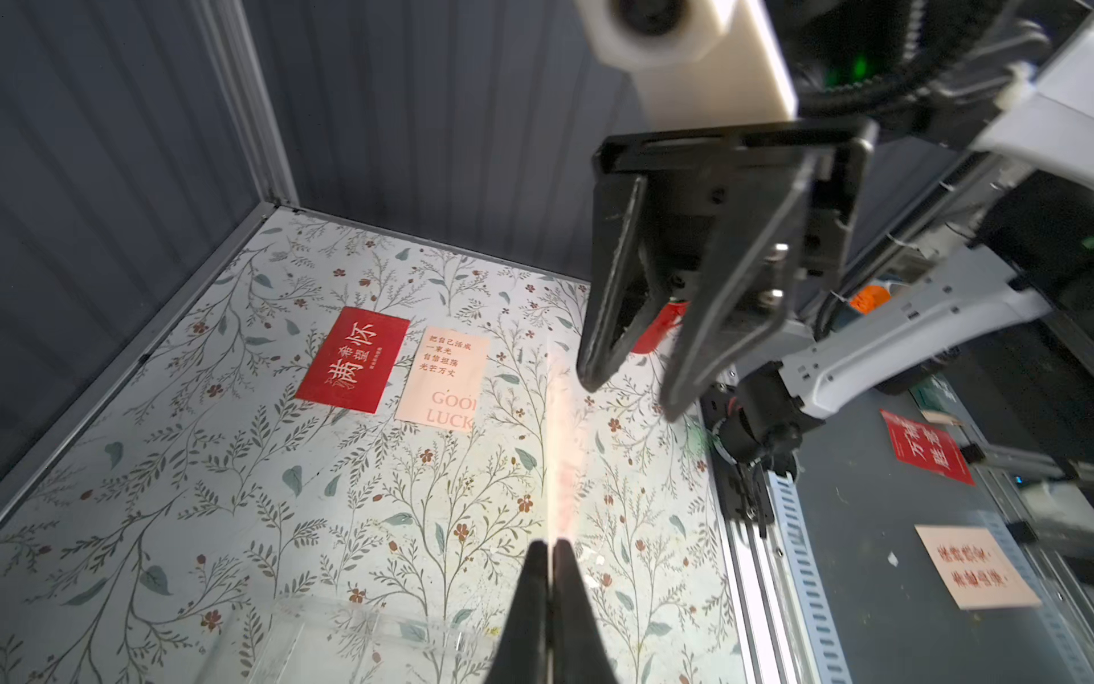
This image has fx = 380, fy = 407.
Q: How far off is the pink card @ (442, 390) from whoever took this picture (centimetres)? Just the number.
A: 51
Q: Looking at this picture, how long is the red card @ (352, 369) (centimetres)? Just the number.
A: 14
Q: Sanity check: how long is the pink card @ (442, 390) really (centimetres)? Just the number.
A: 14
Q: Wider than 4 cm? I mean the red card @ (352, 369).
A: Yes
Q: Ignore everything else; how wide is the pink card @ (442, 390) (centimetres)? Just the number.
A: 10
